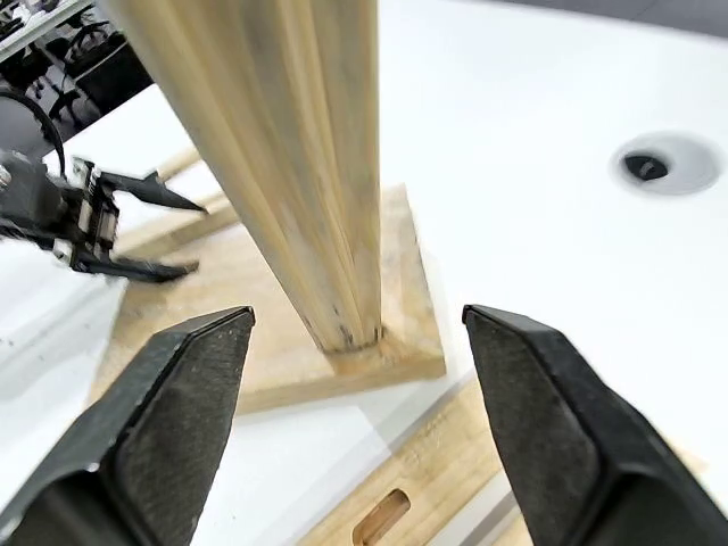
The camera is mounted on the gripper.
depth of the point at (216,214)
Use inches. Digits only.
11.5
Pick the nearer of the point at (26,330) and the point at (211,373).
point at (211,373)
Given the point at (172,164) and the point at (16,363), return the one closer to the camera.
point at (16,363)
